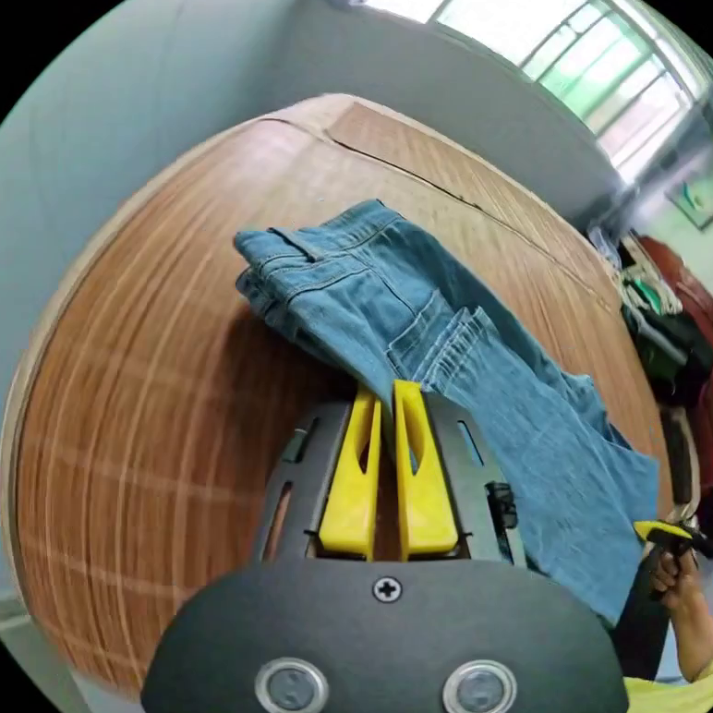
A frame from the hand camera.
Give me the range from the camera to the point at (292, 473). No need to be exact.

3 inches

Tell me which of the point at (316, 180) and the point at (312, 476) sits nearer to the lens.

The point at (312, 476)

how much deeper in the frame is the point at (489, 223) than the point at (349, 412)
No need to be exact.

14 inches

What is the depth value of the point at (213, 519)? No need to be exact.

5 inches

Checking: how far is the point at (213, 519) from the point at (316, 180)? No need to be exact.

15 inches

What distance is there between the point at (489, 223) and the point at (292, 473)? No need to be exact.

23 inches

